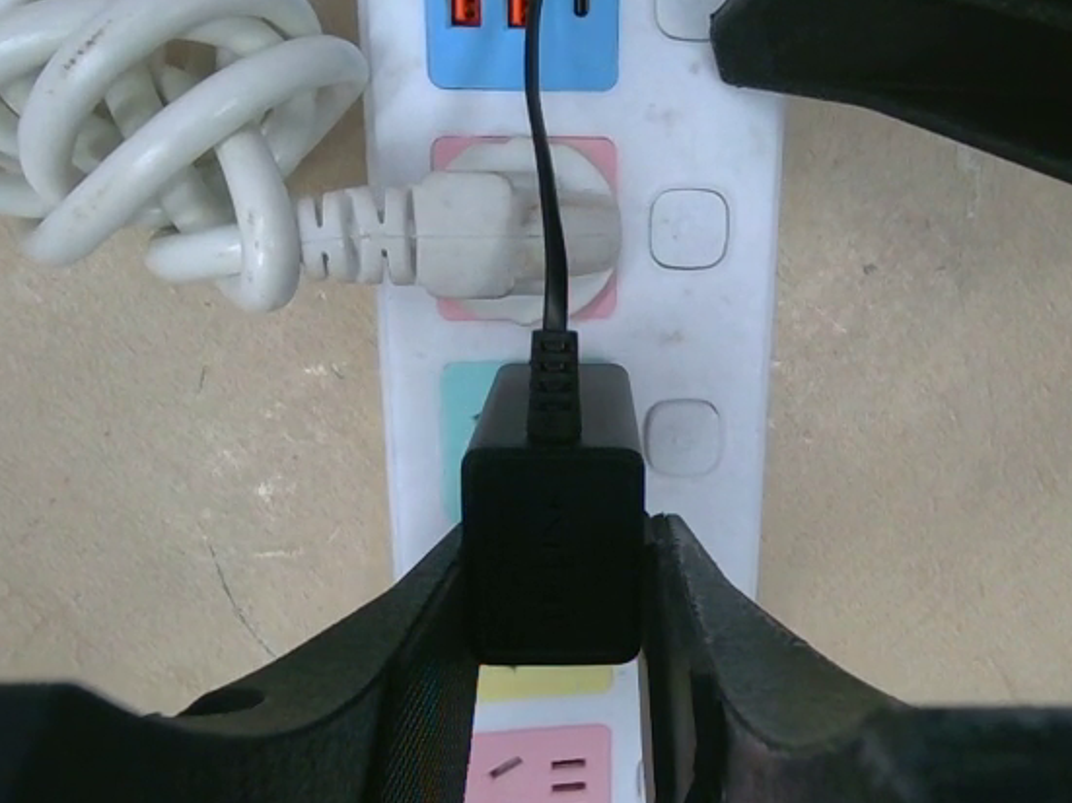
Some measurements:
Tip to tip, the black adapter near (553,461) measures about 4.9 cm.
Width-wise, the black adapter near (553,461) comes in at 2.5 cm.
